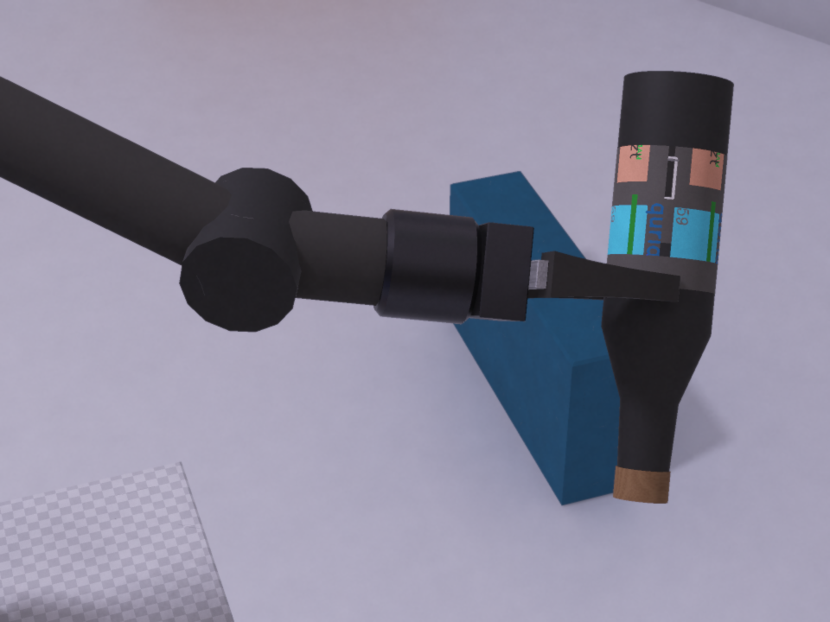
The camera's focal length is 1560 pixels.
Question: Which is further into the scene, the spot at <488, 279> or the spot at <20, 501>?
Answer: Probably the spot at <20, 501>.

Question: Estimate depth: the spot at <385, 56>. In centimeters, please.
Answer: Looks like 326.7 cm.

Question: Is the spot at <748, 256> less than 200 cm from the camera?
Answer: no

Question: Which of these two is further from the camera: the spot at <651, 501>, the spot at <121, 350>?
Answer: The spot at <121, 350> is deeper.

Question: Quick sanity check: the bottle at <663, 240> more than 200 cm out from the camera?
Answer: no

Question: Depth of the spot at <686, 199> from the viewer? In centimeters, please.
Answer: Looks like 83.0 cm.

